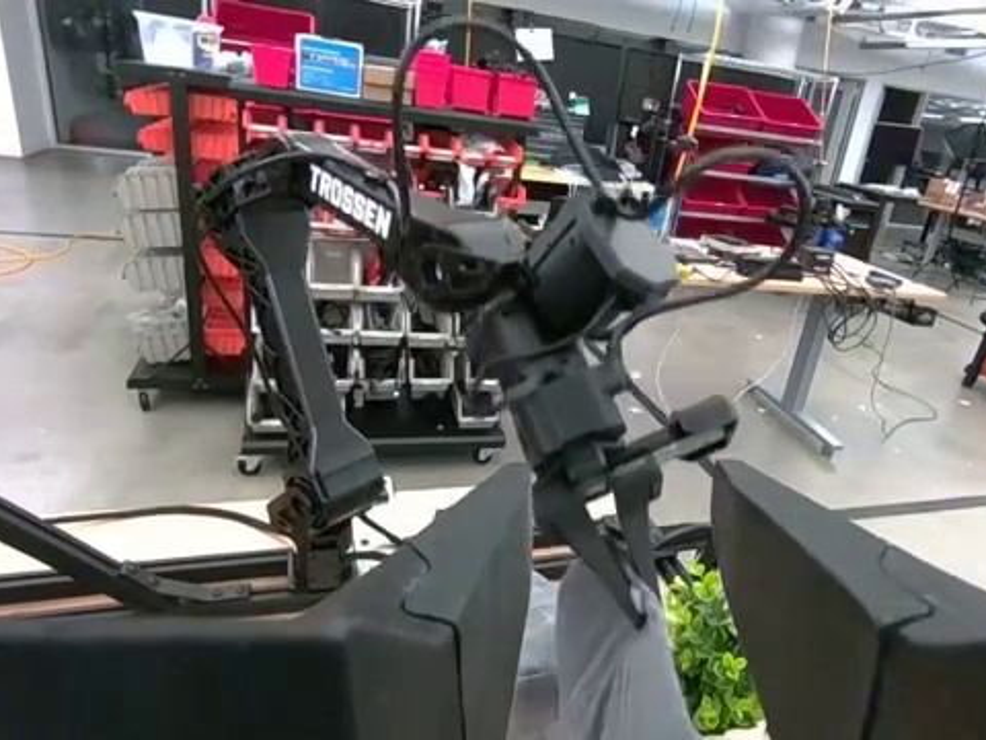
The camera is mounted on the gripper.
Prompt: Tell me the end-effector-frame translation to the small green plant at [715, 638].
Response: Right 0.109 m, down 0.297 m, forward 0.294 m.

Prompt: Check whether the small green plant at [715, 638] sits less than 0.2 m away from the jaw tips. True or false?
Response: False.

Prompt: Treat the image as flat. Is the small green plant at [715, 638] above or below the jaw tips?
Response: Below.

